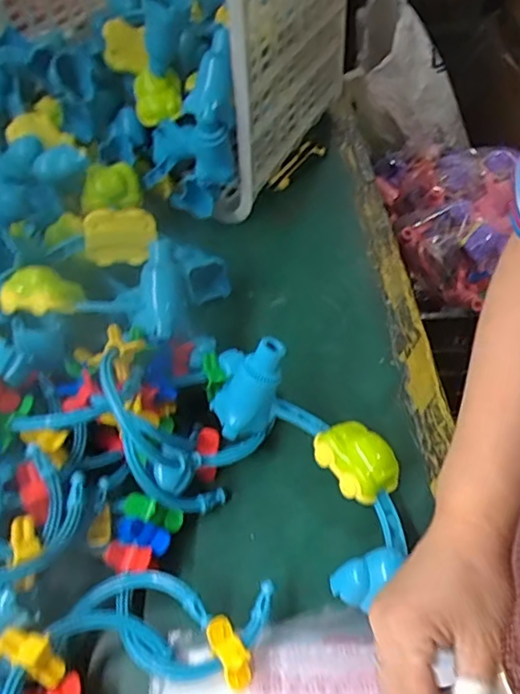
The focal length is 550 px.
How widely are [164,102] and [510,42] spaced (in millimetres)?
1322

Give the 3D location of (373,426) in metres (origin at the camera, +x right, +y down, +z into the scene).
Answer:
(0.125, 0.087, 0.609)

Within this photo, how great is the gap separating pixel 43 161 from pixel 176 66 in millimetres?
260

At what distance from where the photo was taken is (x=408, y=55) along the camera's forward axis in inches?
57.92

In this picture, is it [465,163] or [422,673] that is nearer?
[422,673]

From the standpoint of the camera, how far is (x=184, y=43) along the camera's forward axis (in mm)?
743

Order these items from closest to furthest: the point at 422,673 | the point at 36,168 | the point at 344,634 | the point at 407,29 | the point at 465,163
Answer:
1. the point at 422,673
2. the point at 344,634
3. the point at 36,168
4. the point at 465,163
5. the point at 407,29

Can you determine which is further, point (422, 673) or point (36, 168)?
point (36, 168)

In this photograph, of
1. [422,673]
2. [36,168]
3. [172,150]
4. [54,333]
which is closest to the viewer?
[422,673]

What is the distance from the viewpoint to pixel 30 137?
27.04 inches

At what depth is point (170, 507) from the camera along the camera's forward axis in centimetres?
52.1

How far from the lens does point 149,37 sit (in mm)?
686

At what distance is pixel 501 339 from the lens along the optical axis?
33.8cm

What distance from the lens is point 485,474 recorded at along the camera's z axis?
1.033 ft

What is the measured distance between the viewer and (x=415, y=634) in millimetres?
275

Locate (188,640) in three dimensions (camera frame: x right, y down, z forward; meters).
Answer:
(-0.062, 0.254, 0.481)

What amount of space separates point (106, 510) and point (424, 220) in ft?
3.215

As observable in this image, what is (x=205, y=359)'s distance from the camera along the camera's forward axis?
61.5cm

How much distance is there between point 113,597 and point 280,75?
70.0 centimetres

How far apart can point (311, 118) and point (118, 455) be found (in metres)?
0.681

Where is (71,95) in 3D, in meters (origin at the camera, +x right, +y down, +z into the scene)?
(-0.243, -0.324, 0.716)

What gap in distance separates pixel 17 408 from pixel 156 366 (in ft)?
0.439

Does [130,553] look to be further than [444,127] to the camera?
No
